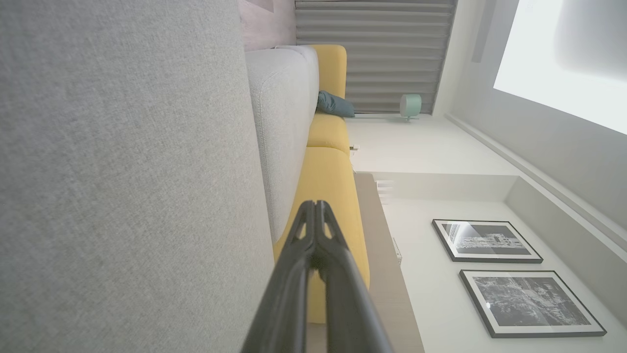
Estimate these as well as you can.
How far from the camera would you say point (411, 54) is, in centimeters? I'd say 312.2 centimeters.
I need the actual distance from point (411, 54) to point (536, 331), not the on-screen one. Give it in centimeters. Close to 319.5 centimeters.
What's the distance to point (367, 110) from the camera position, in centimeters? Depth: 352.8 centimeters.
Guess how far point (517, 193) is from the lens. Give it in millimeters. The camera is 1949 millimeters from point (517, 193).
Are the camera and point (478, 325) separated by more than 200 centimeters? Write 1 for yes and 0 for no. 0
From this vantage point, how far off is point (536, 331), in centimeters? Close to 111.4 centimeters.
